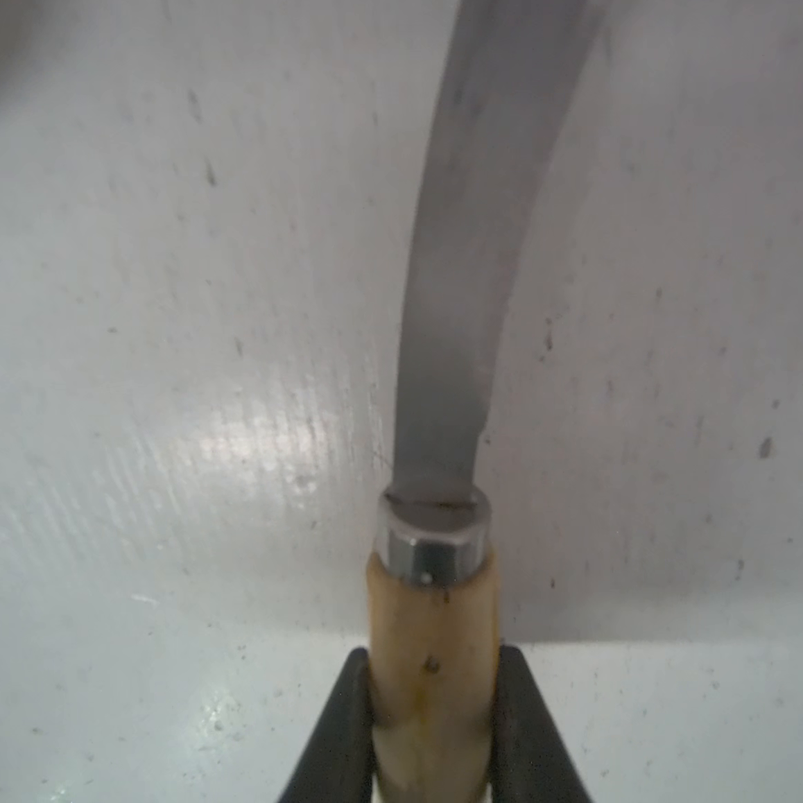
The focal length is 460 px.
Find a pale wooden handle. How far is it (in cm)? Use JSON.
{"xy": [434, 627], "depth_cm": 6.6}
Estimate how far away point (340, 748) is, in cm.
6.9
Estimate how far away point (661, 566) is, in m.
0.09
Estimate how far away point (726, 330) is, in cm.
7.3
